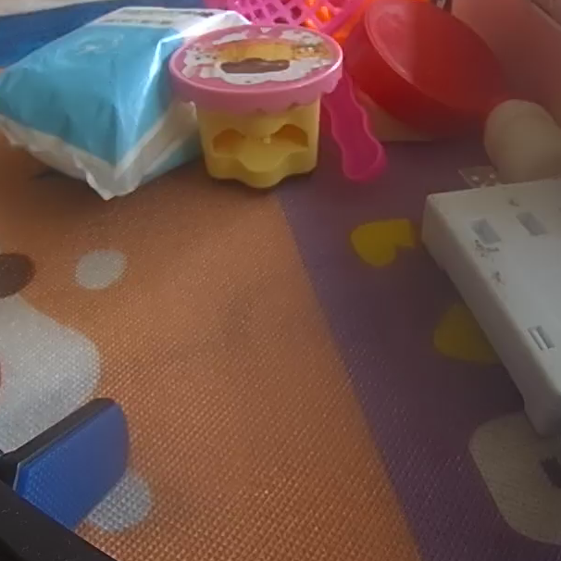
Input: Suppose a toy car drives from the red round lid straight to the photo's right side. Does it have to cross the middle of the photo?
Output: no
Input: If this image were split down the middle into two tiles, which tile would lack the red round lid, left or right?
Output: left
